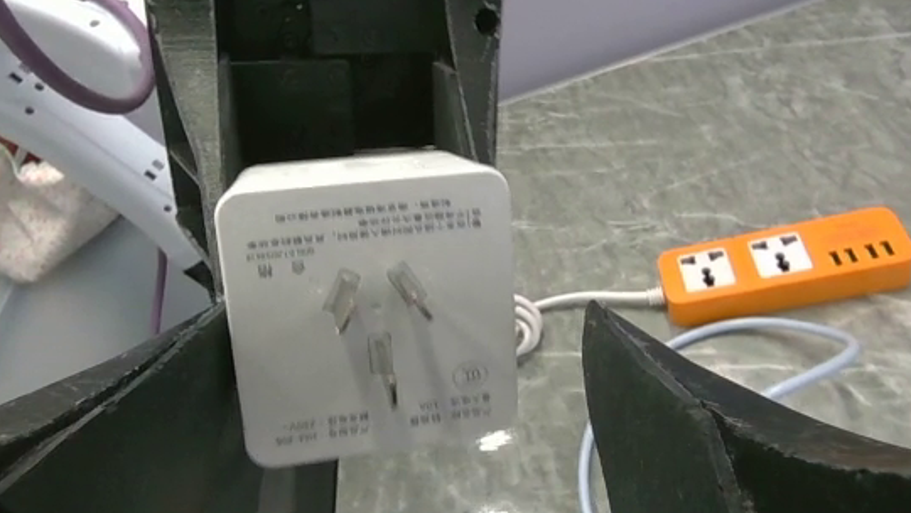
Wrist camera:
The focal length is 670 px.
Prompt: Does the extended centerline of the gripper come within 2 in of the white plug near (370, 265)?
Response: yes

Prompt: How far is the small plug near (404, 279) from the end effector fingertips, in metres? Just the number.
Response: 0.018

